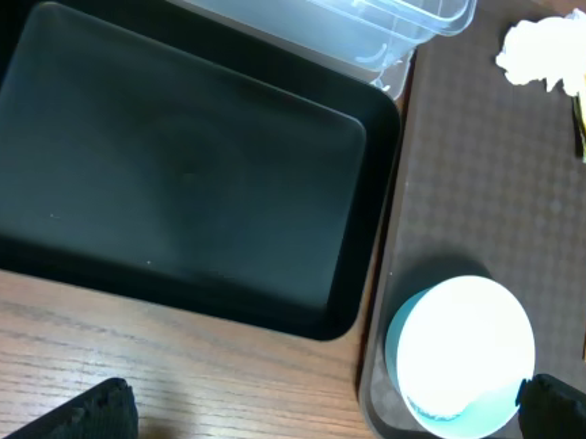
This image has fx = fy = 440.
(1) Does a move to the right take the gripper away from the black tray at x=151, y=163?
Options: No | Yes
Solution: Yes
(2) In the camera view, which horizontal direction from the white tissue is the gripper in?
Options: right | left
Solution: left
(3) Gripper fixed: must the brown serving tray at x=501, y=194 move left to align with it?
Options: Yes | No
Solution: Yes
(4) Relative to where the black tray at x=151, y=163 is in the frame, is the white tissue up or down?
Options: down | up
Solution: up
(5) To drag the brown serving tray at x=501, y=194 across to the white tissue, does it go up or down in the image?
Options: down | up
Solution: up
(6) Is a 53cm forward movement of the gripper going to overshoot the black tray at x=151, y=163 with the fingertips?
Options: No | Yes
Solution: Yes
